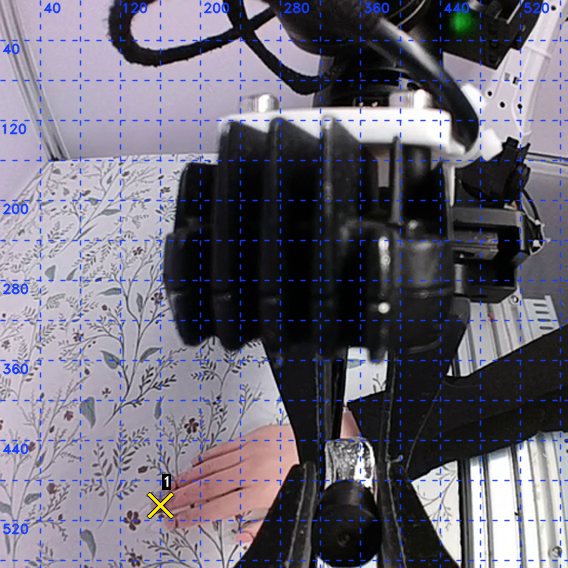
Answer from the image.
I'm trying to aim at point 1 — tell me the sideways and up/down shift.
left by 144 millimeters; down by 186 millimeters
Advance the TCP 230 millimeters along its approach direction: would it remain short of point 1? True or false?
false
